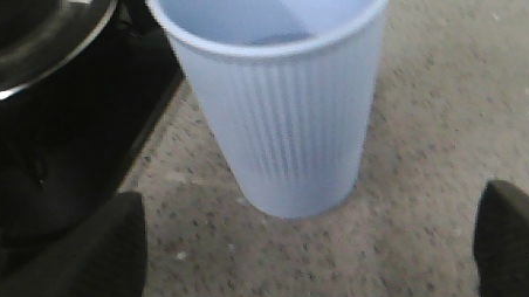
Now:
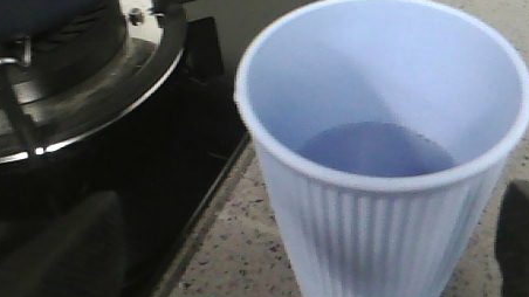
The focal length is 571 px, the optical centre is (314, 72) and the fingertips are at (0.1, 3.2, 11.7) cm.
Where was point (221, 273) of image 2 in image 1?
[169, 181]
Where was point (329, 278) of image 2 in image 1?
[254, 156]
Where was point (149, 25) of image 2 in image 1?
out of view
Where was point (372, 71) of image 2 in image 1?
out of view
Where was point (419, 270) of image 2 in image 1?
[324, 137]
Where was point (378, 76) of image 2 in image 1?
out of view
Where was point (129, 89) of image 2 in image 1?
[69, 37]
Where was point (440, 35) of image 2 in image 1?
out of view
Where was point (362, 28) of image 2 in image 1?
out of view
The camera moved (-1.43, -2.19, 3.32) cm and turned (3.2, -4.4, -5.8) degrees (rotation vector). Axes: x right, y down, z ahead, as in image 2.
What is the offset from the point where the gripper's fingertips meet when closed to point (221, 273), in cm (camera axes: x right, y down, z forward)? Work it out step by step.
Match in image 1: (169, 181)
Lens distortion: small
With the camera's turn undone = (169, 181) rotated by (-3.2, 4.4, 5.8) degrees = (202, 199)
Disparity in y = 199 − 273 = -74 px
Pixels from centre = 199 − 72 = 127 px
Depth = (focal length × move down − pixels from centre × move ahead) / disparity = (571 × (-2.19) − 127 × 3.32) / (-74) = (-1250.49 − 421.64) / (-74) = -1672.13 / (-74) = 22.6 cm
Right of the camera = (x − centre x) × depth / focal length = (221 − 314) × 22.6 / 571 = -3.7 cm
Down from the camera = (y − centre y) × depth / focal length = (273 − 72) × 22.6 / 571 = 8.0 cm
Offset = (right, down, depth) − fingertips = (-3.7, 8.0, 22.6) − (0.1, 3.2, 11.7) = (-3.8, 4.8, 10.9) cm
Is that point where the fingertips would close? no
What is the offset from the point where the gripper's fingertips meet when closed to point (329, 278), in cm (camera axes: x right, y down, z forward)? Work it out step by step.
Match in image 1: (254, 156)
Lens distortion: small
With the camera's turn undone = (254, 156) rotated by (-3.2, 4.4, 5.8) degrees = (288, 184)
Disparity in y = 184 − 278 = -94 px
Pixels from centre = 184 − 72 = 112 px
Depth = (focal length × move down − pixels from centre × move ahead) / disparity = (571 × (-2.19) − 112 × 3.32) / (-94) = (-1250.49 − 371.84) / (-94) = -1622.33 / (-94) = 17.3 cm
Right of the camera = (x − centre x) × depth / focal length = (329 − 314) × 17.3 / 571 = 0.5 cm
Down from the camera = (y − centre y) × depth / focal length = (278 − 72) × 17.3 / 571 = 6.2 cm
Offset = (right, down, depth) − fingertips = (0.5, 6.2, 17.3) − (0.1, 3.2, 11.7) = (0.4, 3.0, 5.6) cm
Is that point where the fingertips would close? no
